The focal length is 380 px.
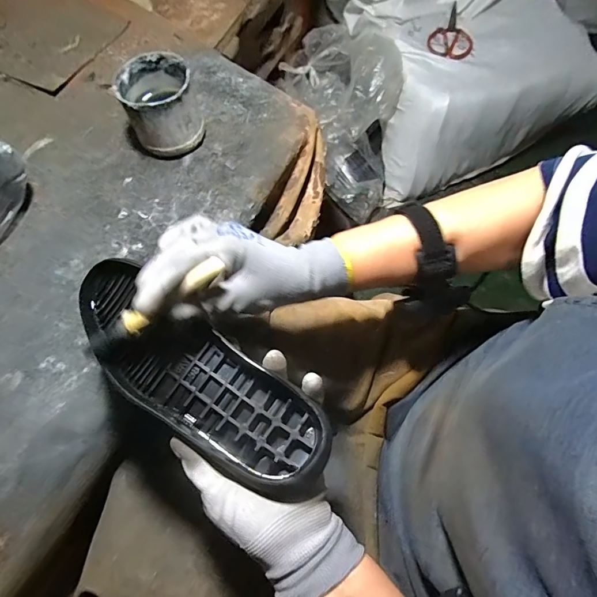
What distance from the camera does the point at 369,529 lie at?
41.1 cm

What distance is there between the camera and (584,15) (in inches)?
54.57

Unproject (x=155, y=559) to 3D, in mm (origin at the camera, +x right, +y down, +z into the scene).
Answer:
(-154, 281, 403)

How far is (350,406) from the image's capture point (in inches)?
17.90

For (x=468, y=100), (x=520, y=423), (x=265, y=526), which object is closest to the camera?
(x=520, y=423)

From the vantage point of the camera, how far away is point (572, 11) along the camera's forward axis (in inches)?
54.33

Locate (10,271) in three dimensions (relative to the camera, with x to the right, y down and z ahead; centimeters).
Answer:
(-35.9, -3.3, 46.8)

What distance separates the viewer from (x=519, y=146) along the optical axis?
1103 mm

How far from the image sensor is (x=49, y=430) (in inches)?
15.81

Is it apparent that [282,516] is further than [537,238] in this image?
No

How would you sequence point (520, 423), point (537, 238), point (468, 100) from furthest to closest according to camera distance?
point (468, 100)
point (537, 238)
point (520, 423)

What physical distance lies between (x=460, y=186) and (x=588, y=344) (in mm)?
1046

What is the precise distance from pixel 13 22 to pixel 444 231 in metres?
0.740

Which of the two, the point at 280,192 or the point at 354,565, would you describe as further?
the point at 280,192

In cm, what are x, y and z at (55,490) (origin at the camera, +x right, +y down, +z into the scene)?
(-24.9, 19.6, 38.3)

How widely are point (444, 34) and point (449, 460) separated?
1.102 metres

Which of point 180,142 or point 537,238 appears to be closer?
point 537,238

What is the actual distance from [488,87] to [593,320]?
953mm

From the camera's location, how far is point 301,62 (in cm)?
110.2

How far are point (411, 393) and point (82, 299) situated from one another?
35.7 cm

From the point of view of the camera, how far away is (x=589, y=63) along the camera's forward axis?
1.024 meters

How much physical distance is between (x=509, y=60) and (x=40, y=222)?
112.6 centimetres

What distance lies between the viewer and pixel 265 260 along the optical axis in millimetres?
298
